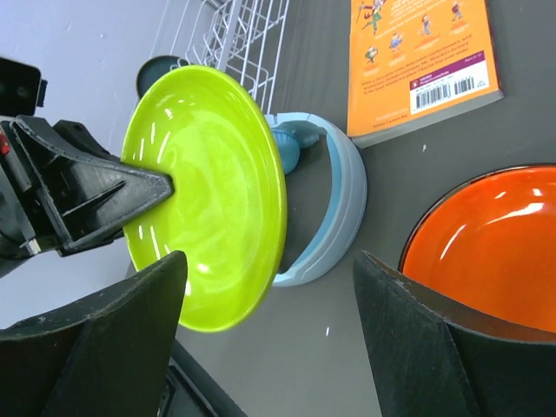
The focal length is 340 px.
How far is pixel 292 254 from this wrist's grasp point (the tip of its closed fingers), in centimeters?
22.7

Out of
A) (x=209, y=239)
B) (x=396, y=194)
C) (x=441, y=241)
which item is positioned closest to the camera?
(x=209, y=239)

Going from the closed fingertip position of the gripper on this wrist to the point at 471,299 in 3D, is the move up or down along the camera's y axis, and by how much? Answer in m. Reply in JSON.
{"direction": "down", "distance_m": 0.039}

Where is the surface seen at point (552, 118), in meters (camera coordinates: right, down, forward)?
(0.187, -0.063, 0.230)

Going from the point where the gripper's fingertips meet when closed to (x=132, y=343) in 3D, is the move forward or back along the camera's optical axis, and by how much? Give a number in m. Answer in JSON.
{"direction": "back", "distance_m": 0.058}

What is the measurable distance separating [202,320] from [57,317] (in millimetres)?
122

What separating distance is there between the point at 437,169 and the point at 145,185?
0.227 m

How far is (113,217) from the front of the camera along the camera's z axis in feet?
0.762

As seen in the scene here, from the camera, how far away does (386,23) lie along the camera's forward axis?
352 millimetres

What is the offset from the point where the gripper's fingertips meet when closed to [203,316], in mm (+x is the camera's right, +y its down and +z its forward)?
(-39, 40, 46)

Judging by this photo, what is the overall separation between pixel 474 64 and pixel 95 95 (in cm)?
69.5

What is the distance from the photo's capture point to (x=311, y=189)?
381 mm

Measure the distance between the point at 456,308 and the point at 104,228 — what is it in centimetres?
21.3

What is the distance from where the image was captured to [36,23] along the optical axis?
622 millimetres

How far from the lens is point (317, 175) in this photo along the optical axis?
381mm

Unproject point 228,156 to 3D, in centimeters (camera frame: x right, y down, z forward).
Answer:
(-2.8, -3.1, 19.4)

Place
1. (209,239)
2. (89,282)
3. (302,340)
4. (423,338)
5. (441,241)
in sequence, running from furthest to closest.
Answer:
(89,282) > (302,340) > (441,241) > (209,239) > (423,338)

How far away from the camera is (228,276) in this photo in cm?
19.4

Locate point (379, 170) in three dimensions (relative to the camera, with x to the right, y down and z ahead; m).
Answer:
(0.096, -0.039, 0.323)

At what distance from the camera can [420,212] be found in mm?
280

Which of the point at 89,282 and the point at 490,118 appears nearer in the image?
the point at 490,118

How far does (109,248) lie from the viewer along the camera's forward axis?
75.8cm

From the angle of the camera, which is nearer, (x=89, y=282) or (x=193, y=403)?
(x=193, y=403)

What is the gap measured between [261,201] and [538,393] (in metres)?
0.136

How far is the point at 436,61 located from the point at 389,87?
45 mm

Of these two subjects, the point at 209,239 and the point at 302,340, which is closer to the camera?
the point at 209,239

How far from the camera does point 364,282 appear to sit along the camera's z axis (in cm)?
13.0
